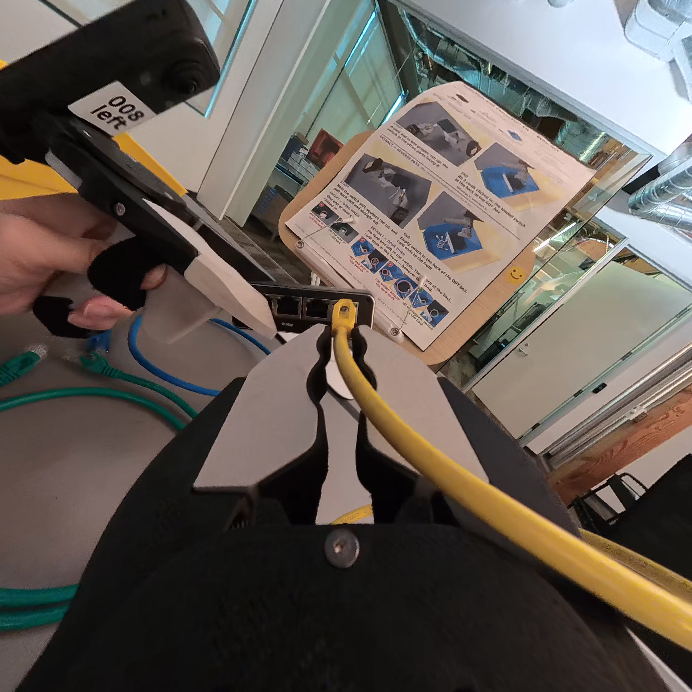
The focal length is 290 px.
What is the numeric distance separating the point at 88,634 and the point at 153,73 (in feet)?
0.727

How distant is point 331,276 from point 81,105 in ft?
0.951

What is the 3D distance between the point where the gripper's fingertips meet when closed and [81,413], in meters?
0.212

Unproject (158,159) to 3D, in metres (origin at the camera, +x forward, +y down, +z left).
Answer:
(2.691, -1.732, 1.739)

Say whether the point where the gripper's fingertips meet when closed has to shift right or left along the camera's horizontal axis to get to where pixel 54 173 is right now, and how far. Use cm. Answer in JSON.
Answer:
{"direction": "left", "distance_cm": 29.4}

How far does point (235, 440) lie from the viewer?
2.93 inches

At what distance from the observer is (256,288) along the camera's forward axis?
0.170 meters

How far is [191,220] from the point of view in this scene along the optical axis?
19.9 cm

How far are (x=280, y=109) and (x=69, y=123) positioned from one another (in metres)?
3.775

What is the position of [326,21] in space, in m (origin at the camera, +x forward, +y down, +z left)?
(2.720, -3.041, 0.181)

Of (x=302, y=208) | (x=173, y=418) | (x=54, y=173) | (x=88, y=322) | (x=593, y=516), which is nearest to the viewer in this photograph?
(x=88, y=322)

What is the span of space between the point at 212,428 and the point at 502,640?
2.81 inches

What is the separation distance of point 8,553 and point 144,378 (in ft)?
0.431

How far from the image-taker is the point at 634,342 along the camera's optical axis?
322.8cm

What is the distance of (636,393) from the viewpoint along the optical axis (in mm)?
3593

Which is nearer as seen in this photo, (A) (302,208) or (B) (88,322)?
(B) (88,322)

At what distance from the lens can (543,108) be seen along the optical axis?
2777mm

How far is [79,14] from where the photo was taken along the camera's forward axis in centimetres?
185.2

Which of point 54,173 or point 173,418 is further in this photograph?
point 54,173

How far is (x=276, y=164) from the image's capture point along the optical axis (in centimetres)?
353.5

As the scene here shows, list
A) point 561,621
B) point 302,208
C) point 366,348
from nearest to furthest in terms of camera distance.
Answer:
1. point 561,621
2. point 366,348
3. point 302,208

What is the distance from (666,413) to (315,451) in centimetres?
312.2

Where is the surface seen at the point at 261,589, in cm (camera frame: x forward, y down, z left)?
(4.5, 3.8, 1.3)

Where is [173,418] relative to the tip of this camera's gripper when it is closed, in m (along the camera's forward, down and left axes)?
(0.102, 0.069, 0.145)

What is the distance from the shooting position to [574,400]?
3.457 m

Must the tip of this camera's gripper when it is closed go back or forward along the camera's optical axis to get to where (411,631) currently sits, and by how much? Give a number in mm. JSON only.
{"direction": "back", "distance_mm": 104}
